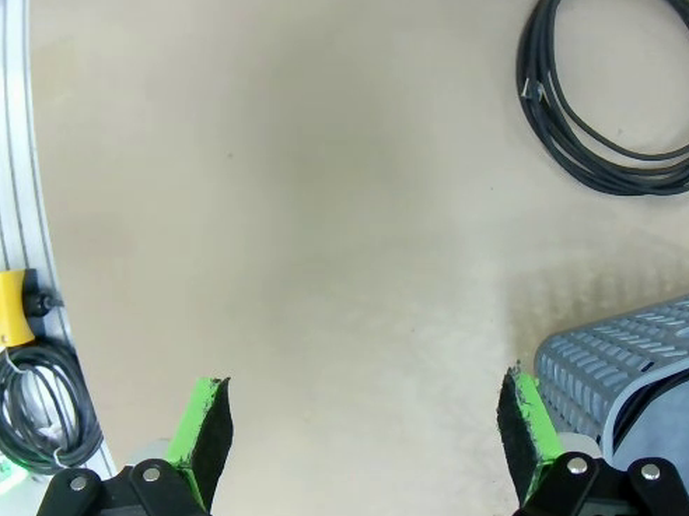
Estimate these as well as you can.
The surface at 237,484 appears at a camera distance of 325 millimetres.
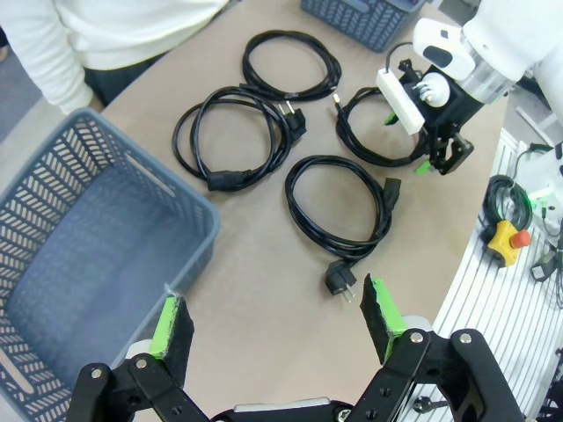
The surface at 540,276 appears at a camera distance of 607 millimetres.
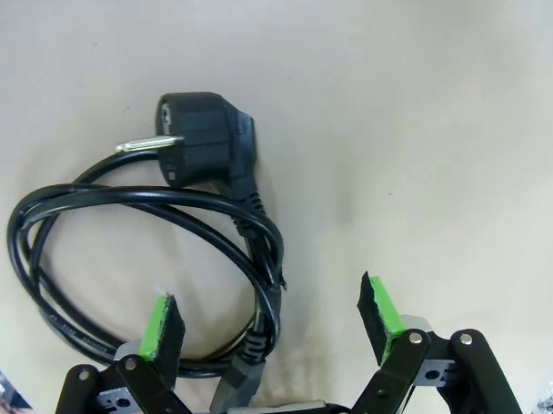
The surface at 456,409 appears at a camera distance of 81 millimetres.
